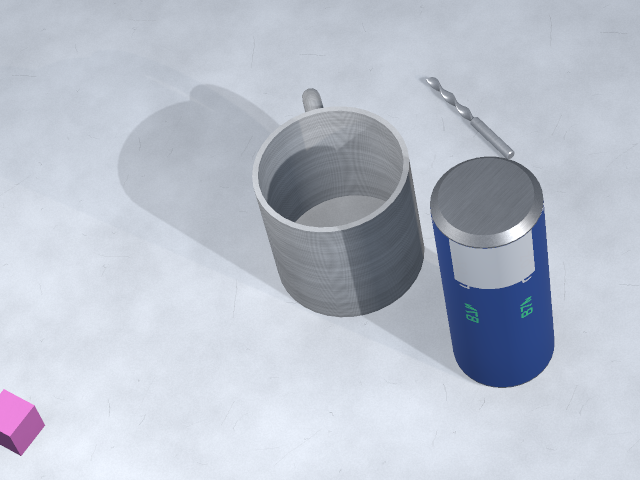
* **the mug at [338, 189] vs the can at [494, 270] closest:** The can
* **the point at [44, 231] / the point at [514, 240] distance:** 32.5 centimetres
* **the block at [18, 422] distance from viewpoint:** 94.4 centimetres
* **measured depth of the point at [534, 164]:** 101.9 centimetres
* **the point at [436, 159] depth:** 103.1 centimetres
